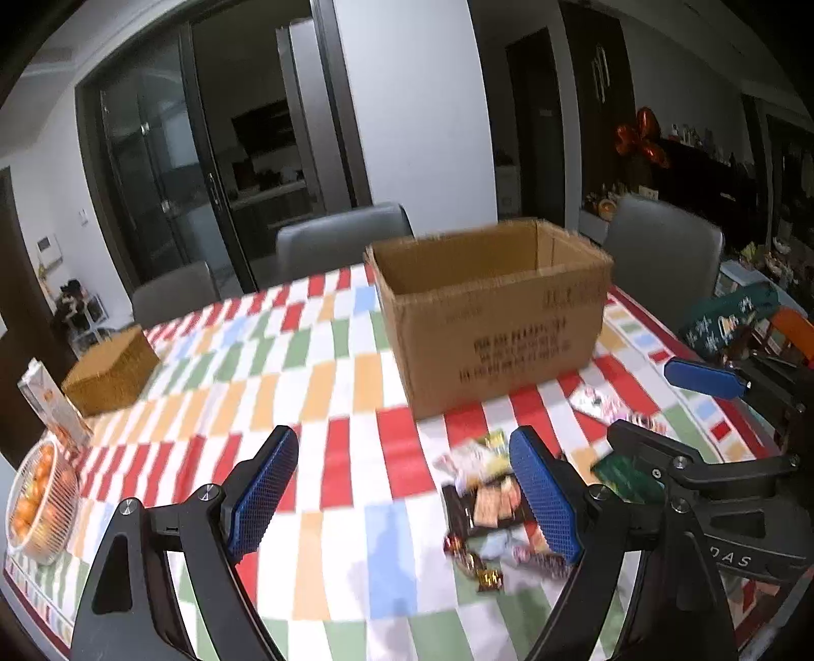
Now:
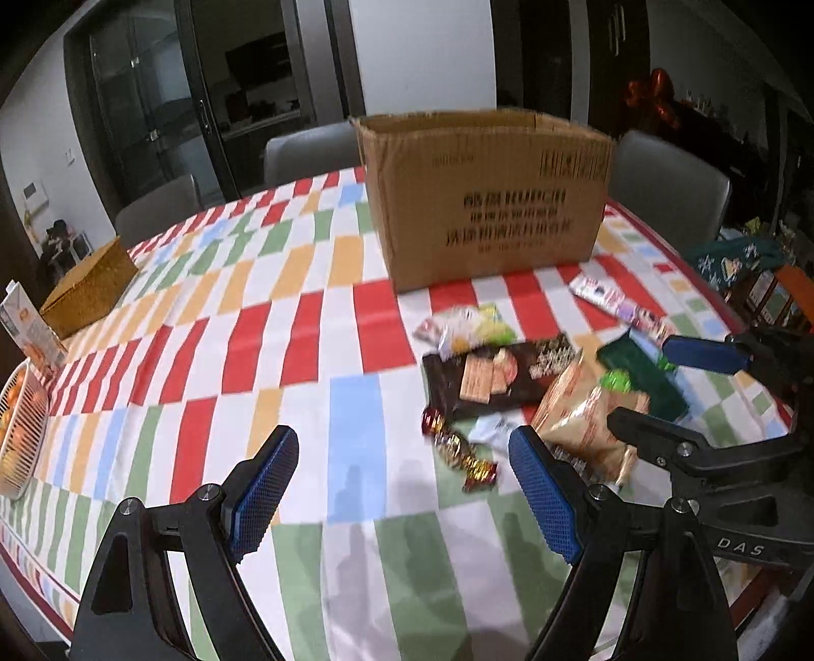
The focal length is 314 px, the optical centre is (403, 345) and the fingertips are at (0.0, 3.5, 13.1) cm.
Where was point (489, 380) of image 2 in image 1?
[497, 505]
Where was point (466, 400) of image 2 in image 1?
[479, 526]
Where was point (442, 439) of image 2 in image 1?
[460, 556]
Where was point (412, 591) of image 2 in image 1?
out of view
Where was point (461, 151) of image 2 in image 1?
[471, 306]
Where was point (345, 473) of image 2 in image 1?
[382, 583]
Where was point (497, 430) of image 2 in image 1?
[504, 548]
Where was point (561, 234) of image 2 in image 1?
[562, 353]
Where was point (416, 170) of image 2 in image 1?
[432, 328]
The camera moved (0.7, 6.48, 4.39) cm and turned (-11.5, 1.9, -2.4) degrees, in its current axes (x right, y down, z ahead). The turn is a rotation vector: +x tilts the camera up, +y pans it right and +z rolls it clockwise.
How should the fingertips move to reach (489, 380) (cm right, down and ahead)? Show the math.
Same point in image 1: (497, 505)
Lens distortion: too large to triangulate
Depth: about 20.7 cm
Right of the camera: about 5.9 cm
Down from the camera: about 2.4 cm
Offset = (right, down, depth) - fingertips = (5.9, 2.4, 20.7) - (0.0, 3.5, 13.1) = (5.9, -1.1, 7.6) cm
Between the fingers? no
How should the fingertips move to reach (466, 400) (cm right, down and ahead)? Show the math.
Same point in image 1: (479, 526)
Lens distortion: too large to triangulate
Depth: about 20.0 cm
Right of the camera: about 4.2 cm
Down from the camera: about 3.6 cm
Offset = (right, down, depth) - fingertips = (4.2, 3.6, 20.0) - (0.0, 3.5, 13.1) = (4.2, 0.1, 6.9) cm
Between the fingers? no
